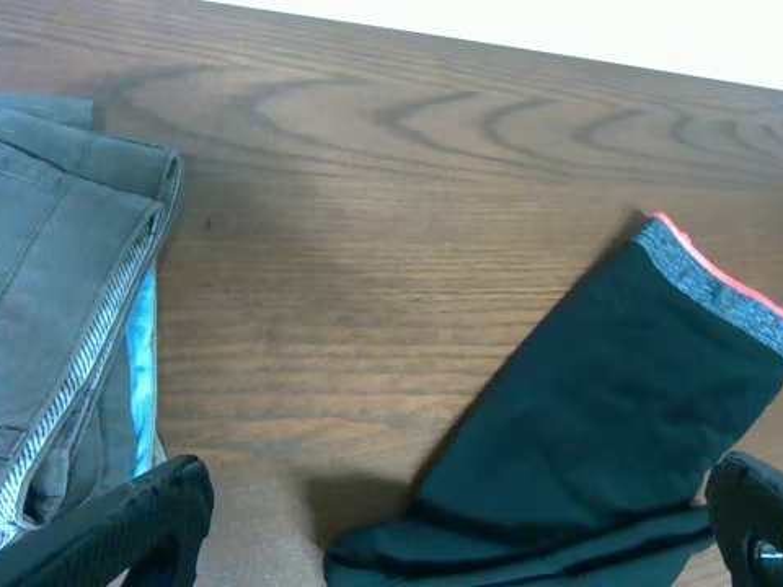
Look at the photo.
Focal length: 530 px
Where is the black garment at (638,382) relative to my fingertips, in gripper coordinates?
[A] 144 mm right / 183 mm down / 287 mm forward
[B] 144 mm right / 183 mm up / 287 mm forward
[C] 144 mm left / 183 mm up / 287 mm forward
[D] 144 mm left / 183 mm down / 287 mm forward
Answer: [A]
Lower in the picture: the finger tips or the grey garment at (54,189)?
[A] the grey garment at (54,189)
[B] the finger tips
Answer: [B]
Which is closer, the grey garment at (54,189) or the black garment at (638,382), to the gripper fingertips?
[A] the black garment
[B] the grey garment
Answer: [B]
